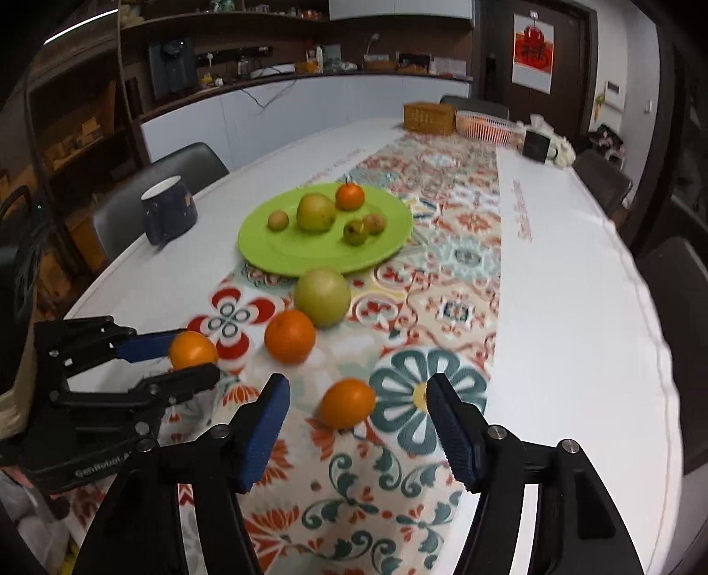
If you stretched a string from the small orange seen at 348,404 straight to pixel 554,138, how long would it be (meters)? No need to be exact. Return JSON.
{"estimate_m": 1.05}
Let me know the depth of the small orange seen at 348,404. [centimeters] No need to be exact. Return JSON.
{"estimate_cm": 16}
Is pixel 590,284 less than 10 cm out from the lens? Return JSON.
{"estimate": false}
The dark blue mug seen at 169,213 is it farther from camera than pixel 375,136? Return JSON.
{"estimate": false}
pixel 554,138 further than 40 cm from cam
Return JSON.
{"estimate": true}
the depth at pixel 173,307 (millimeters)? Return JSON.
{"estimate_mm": 263}
